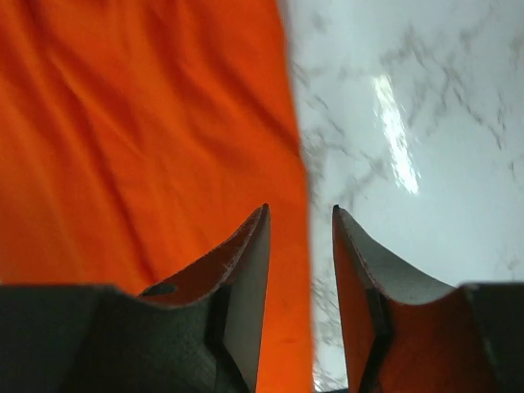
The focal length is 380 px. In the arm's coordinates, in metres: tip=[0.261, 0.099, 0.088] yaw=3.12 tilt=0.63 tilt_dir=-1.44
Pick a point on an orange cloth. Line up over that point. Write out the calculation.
Orange cloth: pixel (148, 125)
Spot straight below the gripper: (315, 168)
Gap right in the image ≈ -0.096 m
Gap up in the image ≈ 0.026 m
Image right, in the arm's axes = (cos(yaw), sin(yaw)) = (cos(3.12), sin(3.12)) = (-1.000, 0.022)
Image up, in the arm's axes = (-sin(yaw), cos(yaw)) = (-0.022, -1.000)
Move = gap right * image right + gap up * image up = -0.096 * (-1.000, 0.022) + 0.026 * (-0.022, -1.000) = (0.095, -0.028) m
New position = tip + move = (0.261, 0.099) + (0.095, -0.028) = (0.356, 0.071) m
Distance to move = sqrt(0.095^2 + (-0.028)^2) = 0.099 m
Lined up already (within 0.02 m)? 0.099 >= 0.02, so no
